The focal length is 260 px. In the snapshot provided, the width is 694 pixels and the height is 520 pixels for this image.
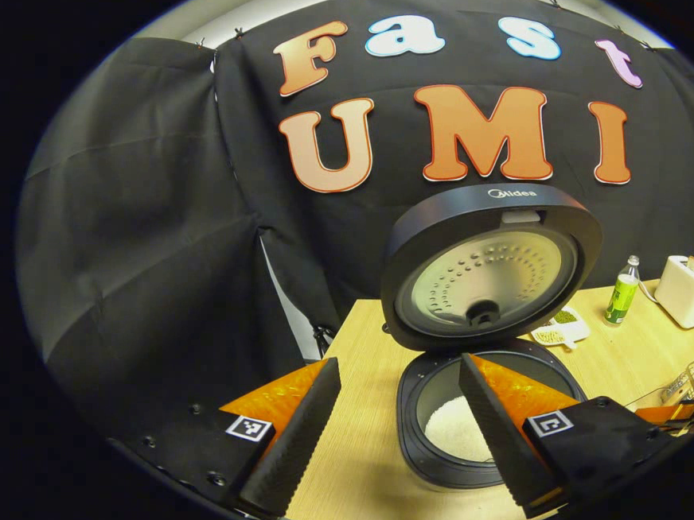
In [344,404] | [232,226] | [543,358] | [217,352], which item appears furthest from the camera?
[232,226]

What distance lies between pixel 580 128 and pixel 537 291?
608 millimetres

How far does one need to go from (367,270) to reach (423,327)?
1.960 ft

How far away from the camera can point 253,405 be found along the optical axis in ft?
0.299

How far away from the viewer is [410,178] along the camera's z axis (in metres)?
0.660

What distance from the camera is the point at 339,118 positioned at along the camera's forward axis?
0.650 m

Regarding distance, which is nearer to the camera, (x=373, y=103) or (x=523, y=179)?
(x=523, y=179)

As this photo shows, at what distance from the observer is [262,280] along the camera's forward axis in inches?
38.39

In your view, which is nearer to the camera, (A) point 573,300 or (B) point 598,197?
(B) point 598,197

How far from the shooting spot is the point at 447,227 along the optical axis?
16.7 centimetres

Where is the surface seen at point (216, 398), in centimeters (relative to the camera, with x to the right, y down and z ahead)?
(-45.4, 50.7, 63.7)

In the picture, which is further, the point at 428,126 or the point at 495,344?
the point at 428,126

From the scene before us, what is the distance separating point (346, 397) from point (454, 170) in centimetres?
66.3

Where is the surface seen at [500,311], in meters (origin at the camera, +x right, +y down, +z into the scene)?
(0.187, 0.075, 0.269)

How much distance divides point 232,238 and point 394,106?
69.7cm

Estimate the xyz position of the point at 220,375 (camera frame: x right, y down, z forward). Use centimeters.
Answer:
(-43.4, 42.4, 68.4)

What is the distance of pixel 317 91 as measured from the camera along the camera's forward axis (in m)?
0.633

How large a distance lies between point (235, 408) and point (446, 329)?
0.273 metres

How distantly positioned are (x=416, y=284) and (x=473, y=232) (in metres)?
0.090

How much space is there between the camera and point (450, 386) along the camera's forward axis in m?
0.302

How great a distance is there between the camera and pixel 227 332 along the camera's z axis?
0.754 meters

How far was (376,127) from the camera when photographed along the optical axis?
62.4cm

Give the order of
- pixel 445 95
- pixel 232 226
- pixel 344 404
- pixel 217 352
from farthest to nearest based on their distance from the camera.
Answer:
pixel 232 226
pixel 217 352
pixel 445 95
pixel 344 404
